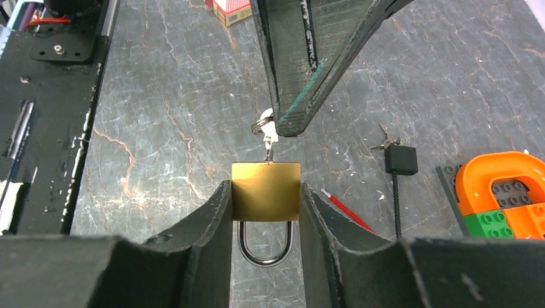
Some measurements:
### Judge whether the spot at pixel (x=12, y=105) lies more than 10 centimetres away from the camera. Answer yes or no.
yes

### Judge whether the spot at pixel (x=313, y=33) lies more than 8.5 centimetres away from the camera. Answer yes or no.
yes

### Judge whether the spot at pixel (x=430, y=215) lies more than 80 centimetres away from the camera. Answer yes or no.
no

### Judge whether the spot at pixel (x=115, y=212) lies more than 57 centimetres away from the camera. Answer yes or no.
no

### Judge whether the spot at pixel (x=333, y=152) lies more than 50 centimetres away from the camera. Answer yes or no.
no

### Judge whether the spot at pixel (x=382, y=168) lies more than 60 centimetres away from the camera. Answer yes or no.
no

